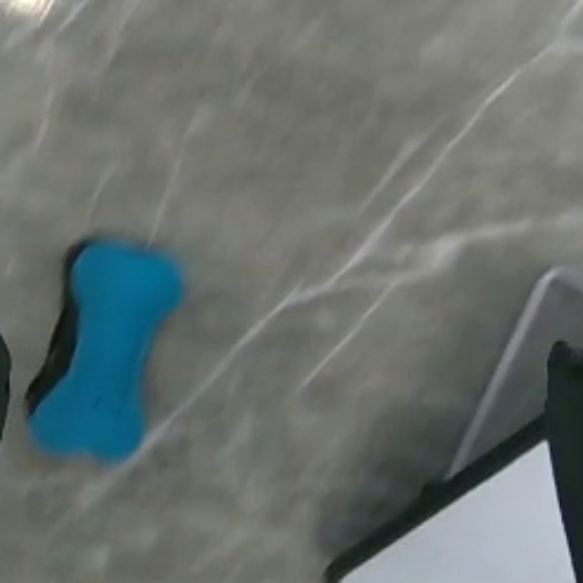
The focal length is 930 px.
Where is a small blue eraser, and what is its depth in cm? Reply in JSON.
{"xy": [86, 399], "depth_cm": 30.5}
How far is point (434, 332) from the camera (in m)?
0.372
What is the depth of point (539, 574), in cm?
33.7
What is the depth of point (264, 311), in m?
0.344
